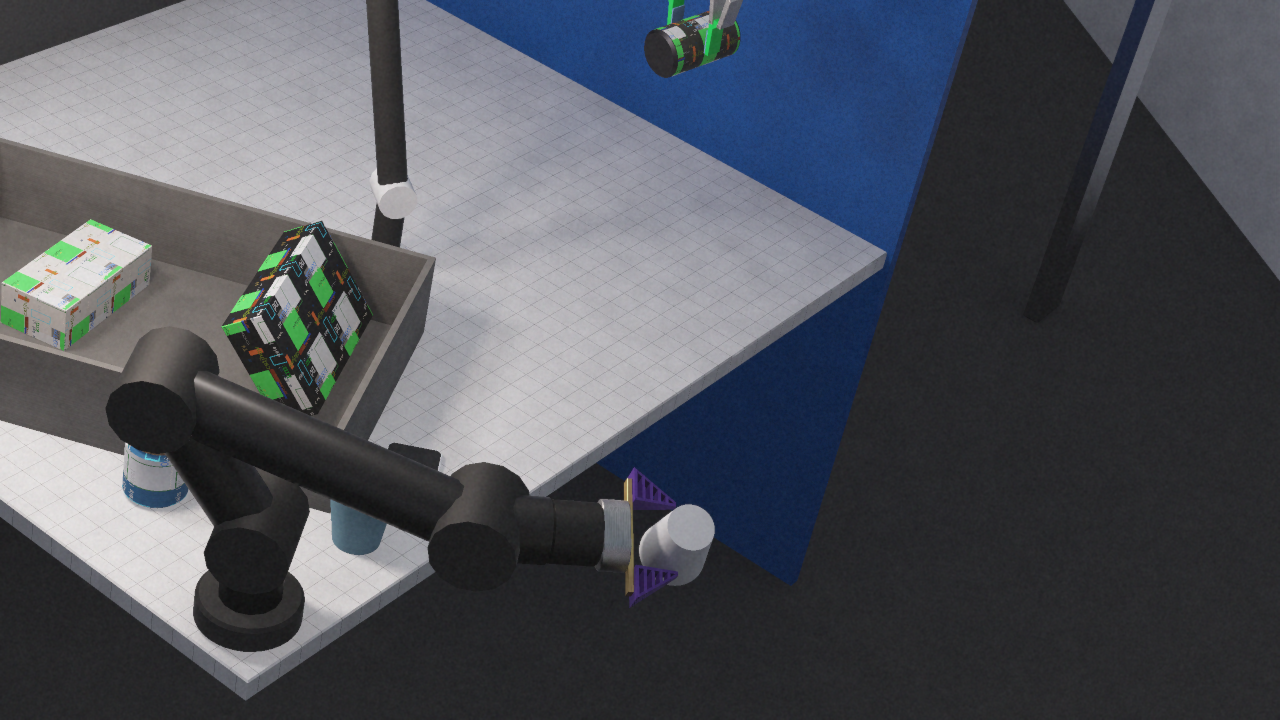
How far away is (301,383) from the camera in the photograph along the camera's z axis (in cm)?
264.7

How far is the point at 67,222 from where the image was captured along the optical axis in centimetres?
290.8

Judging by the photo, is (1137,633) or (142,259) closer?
(142,259)

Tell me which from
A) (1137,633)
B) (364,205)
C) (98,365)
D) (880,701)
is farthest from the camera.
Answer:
(1137,633)

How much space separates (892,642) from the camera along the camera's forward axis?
3608mm

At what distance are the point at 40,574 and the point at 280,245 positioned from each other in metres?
0.886

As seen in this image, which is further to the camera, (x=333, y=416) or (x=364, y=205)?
(x=364, y=205)

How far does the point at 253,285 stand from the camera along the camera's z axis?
269.2 cm

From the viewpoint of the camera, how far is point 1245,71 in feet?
16.279

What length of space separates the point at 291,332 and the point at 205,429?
44.9cm

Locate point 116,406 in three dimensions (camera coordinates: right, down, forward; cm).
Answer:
(-52.6, 4.7, 220.3)

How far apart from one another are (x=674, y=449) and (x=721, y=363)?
29.65 inches

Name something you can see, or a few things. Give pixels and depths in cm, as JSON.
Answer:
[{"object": "cup", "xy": [679, 543], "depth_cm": 224.5}]

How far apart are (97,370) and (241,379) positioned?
9.90 inches

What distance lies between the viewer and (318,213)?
3.083 m

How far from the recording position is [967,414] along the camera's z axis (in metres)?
4.176

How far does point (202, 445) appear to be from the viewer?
7.373ft

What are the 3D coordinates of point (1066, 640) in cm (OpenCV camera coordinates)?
(71.9, 47.3, 369.6)
